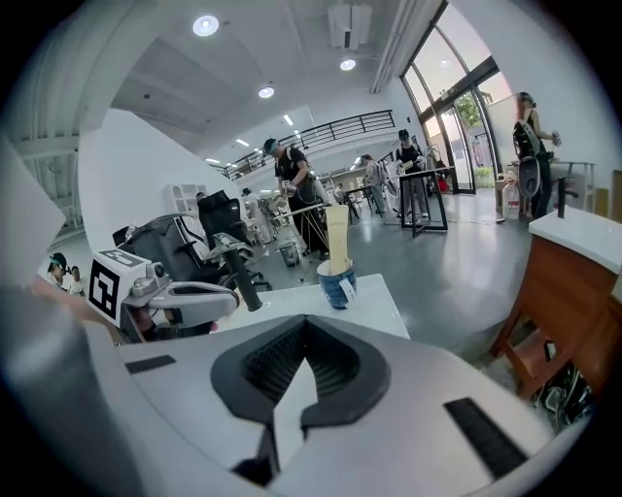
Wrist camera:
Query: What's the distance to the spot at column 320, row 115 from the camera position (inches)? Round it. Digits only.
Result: 191
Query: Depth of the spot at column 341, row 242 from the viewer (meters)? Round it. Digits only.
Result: 0.29
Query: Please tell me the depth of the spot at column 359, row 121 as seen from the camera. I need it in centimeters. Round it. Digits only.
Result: 461
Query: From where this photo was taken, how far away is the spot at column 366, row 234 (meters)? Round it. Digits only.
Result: 2.19
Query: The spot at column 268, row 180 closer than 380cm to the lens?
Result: no
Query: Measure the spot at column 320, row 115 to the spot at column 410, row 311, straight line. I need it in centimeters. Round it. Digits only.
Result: 706
